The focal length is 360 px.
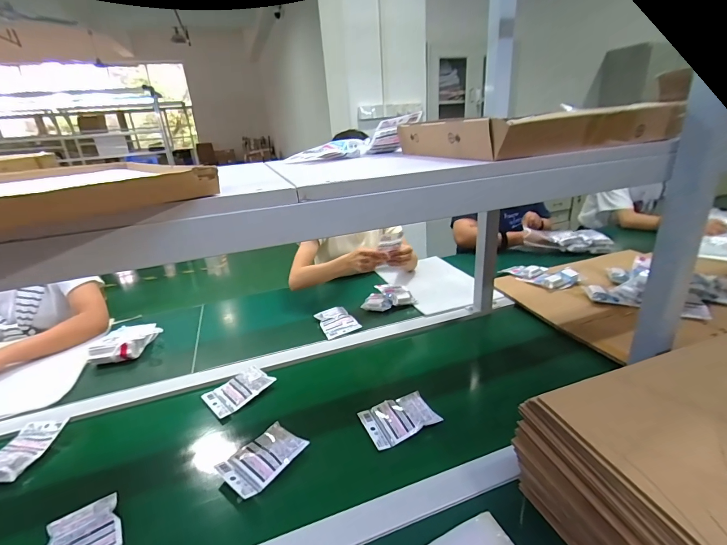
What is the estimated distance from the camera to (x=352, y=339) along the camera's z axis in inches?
36.86

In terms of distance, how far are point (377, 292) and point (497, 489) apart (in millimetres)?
688

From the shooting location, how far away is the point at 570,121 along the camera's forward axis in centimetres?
41.3

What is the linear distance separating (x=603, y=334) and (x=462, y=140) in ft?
2.058

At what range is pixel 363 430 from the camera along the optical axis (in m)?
0.657

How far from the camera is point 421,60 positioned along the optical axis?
2.511m

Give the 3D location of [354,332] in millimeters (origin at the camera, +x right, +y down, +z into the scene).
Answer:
(-23, 161, 952)

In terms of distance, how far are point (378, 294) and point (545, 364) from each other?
0.513 meters

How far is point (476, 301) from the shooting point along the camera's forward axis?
3.357 feet

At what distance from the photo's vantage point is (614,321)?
2.593ft

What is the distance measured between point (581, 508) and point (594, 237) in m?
1.189

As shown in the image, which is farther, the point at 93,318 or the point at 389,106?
the point at 389,106

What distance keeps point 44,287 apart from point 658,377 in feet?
4.772

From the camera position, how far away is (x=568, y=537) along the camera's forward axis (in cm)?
45.5

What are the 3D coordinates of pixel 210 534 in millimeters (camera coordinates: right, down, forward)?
(-222, 379, 516)

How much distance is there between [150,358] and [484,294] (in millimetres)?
912

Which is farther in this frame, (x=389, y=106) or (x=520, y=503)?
(x=389, y=106)

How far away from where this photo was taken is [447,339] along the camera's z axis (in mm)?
985

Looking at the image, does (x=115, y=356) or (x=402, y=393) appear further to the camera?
(x=402, y=393)

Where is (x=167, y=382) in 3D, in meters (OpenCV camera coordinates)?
(-0.441, 0.247, 0.803)

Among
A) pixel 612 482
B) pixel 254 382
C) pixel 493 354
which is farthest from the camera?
pixel 493 354

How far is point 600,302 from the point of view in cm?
96.8

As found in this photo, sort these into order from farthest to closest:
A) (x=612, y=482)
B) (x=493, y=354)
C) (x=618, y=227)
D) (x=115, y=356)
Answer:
(x=618, y=227) → (x=493, y=354) → (x=115, y=356) → (x=612, y=482)
